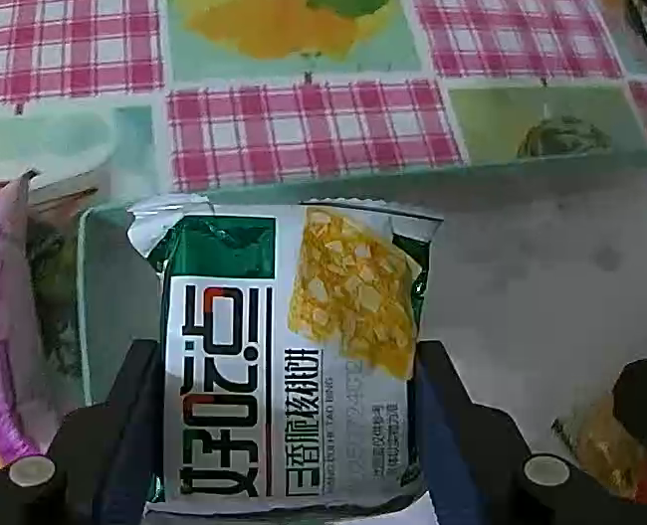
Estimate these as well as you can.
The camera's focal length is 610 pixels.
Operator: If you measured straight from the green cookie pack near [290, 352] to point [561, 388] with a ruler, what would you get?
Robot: 6.0 in
